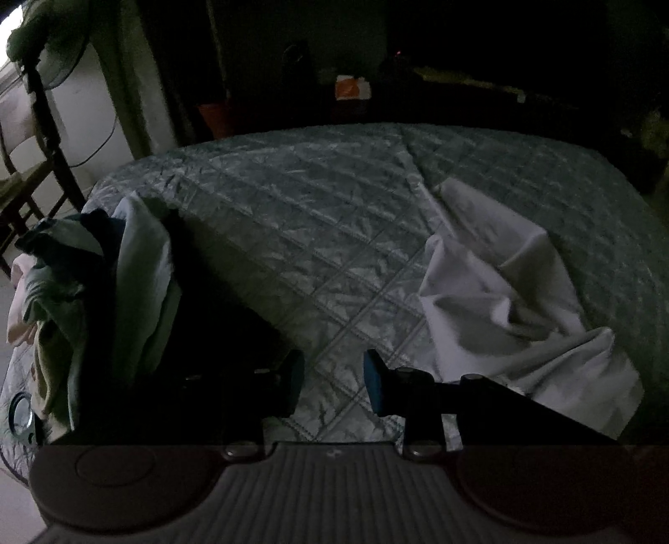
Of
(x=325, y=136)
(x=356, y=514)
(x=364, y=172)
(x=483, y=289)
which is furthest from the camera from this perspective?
(x=325, y=136)

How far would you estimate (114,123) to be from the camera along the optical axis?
809 millimetres

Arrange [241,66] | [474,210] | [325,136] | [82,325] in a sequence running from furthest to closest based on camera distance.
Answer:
1. [241,66]
2. [325,136]
3. [474,210]
4. [82,325]

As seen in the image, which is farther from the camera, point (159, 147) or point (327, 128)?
point (159, 147)

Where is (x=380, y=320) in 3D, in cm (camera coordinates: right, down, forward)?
(4.5, 3.5, 29.3)

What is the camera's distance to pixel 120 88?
760mm

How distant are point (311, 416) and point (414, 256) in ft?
0.67

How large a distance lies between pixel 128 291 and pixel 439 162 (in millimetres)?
481

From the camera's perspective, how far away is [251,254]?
357 mm

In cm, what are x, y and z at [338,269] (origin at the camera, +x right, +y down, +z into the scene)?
(0.6, -1.5, 33.6)

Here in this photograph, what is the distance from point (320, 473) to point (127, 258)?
0.965 feet

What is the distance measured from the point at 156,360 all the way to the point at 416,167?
443 millimetres

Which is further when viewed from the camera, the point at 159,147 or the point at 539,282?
the point at 159,147

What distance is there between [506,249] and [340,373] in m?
0.26

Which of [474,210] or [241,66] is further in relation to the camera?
[241,66]

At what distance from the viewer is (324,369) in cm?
26.5

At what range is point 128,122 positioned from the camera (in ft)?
2.83

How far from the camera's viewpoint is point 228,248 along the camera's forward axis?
366mm

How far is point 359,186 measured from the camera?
0.43 metres

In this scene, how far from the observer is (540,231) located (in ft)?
1.07

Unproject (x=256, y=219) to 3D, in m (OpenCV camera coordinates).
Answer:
(-0.100, -0.083, 0.396)

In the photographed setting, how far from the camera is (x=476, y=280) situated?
28.2 cm

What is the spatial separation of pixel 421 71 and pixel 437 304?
1009mm
